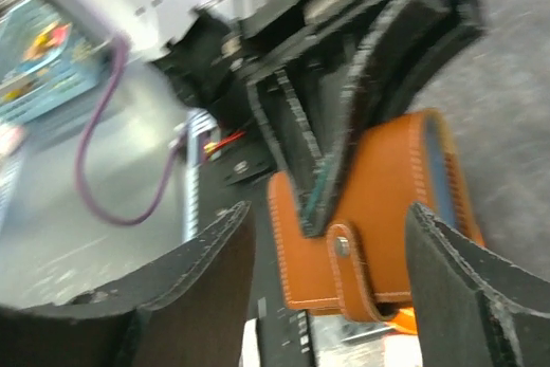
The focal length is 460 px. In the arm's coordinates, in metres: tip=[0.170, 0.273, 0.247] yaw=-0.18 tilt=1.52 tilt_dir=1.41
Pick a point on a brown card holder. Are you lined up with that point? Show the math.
Brown card holder: at (344, 272)
Going straight down, the gripper lands at: (376, 265)
Gap right in the image ≈ -0.018 m
Gap up in the image ≈ 0.003 m
Image right, in the arm's axes = (cos(yaw), sin(yaw)) = (cos(-0.18), sin(-0.18)) = (0.984, -0.179)
Image up, in the arm's axes = (-sin(yaw), cos(yaw)) = (0.179, 0.984)
Move = gap right × image right + gap up × image up = -0.018 × (0.984, -0.179) + 0.003 × (0.179, 0.984) = (-0.017, 0.006) m
Target = tip + move = (0.170, 0.273) + (-0.017, 0.006) = (0.153, 0.279) m
Distance to move = √((-0.017)² + 0.006²) = 0.018 m
Lined up (within 0.02 m)? 0.018 < 0.02, so yes
